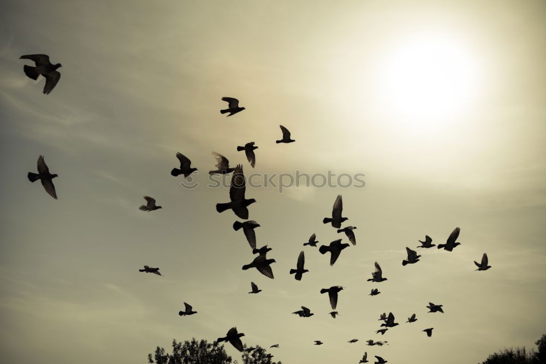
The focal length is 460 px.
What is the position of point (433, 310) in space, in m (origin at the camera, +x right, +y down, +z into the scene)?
(11.04, 8.85, 31.73)

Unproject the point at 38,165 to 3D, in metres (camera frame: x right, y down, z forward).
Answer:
(-10.94, -0.76, 21.55)

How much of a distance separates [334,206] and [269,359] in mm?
42678

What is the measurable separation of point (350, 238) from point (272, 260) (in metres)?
5.58

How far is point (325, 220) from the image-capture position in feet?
80.5

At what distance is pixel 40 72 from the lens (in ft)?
62.2

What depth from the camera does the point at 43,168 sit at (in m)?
21.6

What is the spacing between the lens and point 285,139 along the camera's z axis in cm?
2769

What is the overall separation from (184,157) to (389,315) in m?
19.0

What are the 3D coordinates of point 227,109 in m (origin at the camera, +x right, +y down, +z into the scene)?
(-2.48, -3.92, 25.16)

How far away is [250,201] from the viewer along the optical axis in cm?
1925

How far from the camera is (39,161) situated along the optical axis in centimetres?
2167

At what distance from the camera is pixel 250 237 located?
68.9 feet

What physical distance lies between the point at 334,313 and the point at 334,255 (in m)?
8.37

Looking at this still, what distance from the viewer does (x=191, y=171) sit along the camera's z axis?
23.8m

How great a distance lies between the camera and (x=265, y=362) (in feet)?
199
